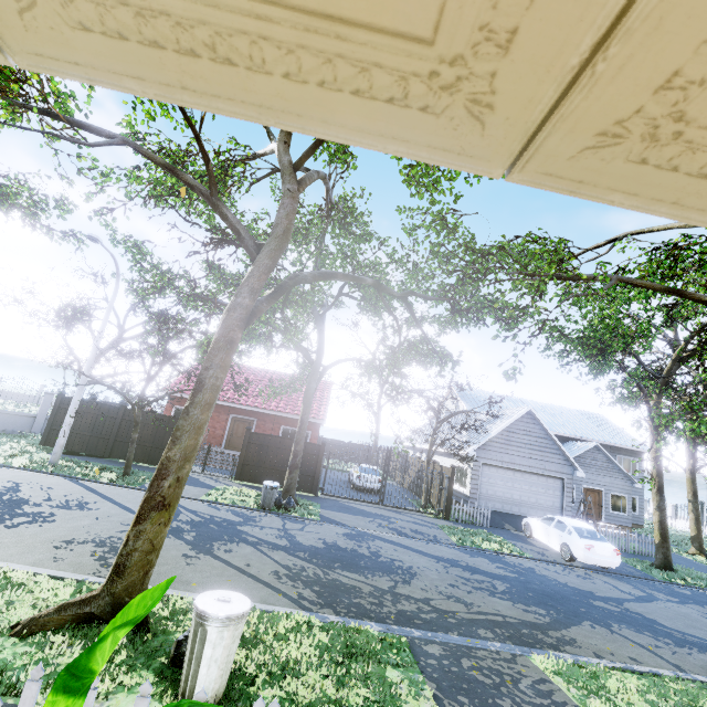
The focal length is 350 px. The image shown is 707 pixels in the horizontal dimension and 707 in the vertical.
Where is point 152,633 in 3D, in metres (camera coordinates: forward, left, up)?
(4.94, 2.80, -3.91)

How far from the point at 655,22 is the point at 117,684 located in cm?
619

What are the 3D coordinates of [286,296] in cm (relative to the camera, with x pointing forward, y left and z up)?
(895, 169, 144)

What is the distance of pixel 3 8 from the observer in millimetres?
589

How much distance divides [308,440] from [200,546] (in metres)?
14.6

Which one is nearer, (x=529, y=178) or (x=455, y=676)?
(x=529, y=178)

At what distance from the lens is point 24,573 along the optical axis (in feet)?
19.4

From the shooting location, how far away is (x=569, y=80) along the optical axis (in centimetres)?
54

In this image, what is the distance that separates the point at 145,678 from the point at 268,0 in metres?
5.95

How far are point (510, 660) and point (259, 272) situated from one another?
8272 millimetres

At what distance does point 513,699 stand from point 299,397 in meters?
21.2

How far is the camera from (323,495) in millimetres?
17766

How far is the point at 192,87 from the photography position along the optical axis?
2.20ft

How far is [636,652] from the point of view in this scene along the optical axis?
743 centimetres

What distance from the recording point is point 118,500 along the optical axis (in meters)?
11.0

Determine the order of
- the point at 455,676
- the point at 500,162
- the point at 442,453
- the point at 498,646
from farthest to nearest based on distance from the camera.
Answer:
the point at 442,453 > the point at 498,646 > the point at 455,676 > the point at 500,162

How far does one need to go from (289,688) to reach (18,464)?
46.8 feet

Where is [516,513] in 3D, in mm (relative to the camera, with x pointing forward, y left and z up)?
(19922, -9183, -8996)

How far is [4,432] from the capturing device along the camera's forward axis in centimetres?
1859

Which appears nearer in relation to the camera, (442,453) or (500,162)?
(500,162)

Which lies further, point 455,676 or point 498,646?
point 498,646

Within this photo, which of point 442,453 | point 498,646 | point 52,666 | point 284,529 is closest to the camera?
point 52,666

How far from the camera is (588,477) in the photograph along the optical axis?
25.7 m
